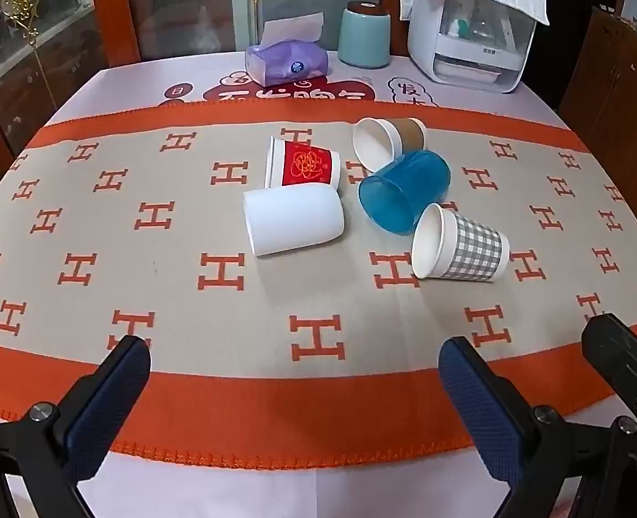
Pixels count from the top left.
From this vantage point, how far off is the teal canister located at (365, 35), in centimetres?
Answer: 57.6
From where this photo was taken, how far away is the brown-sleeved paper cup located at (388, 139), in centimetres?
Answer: 39.1
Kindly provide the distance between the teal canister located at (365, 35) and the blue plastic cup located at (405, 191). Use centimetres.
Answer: 45.2
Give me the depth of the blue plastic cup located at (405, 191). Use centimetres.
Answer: 32.8
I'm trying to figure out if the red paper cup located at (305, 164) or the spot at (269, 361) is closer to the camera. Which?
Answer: spot at (269, 361)
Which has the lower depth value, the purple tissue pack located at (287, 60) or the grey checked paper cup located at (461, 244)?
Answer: grey checked paper cup
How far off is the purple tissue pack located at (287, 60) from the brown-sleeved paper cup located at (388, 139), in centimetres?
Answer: 29.4
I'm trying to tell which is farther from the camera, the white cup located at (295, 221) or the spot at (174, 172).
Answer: spot at (174, 172)
